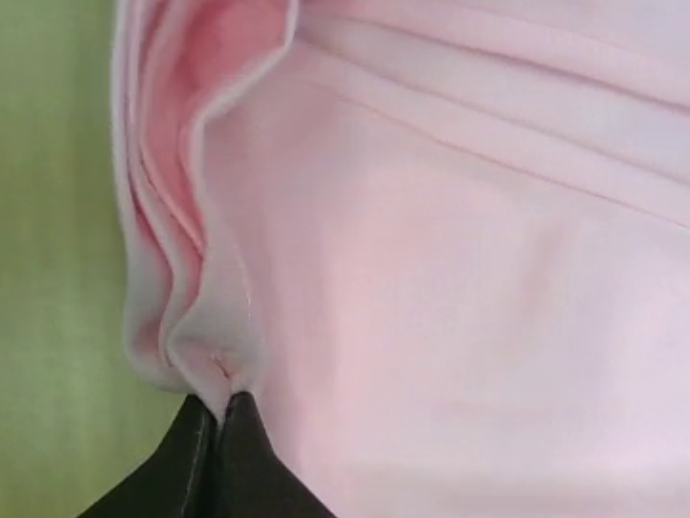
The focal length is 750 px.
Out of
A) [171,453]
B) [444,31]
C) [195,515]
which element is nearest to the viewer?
[195,515]

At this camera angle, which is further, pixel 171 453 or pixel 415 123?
pixel 415 123

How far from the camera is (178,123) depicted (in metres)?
0.177

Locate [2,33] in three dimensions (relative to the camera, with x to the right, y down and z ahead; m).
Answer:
(-0.091, -0.060, 0.194)

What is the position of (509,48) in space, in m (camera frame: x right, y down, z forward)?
(0.042, -0.054, 0.205)

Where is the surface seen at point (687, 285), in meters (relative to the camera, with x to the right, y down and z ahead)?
(0.094, 0.008, 0.221)

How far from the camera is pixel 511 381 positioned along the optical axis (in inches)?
8.59

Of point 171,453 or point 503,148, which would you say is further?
point 503,148

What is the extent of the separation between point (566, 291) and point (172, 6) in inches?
5.04

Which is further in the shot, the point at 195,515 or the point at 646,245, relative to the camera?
the point at 646,245

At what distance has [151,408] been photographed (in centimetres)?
21.3

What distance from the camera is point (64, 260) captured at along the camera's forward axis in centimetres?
20.4

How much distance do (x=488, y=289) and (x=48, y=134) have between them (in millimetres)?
128

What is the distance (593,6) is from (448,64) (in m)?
0.039

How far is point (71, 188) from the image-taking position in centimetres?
20.2

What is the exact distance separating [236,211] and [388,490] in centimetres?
9.3

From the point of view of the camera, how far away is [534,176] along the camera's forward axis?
212 millimetres

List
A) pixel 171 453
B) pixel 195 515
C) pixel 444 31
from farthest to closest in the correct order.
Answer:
pixel 444 31 → pixel 171 453 → pixel 195 515

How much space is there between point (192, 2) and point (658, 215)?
136 millimetres

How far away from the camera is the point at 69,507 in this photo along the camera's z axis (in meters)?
0.213

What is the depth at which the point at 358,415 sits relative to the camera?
0.700 feet

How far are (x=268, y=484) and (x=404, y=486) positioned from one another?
0.133 meters

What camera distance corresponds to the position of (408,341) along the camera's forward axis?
213mm
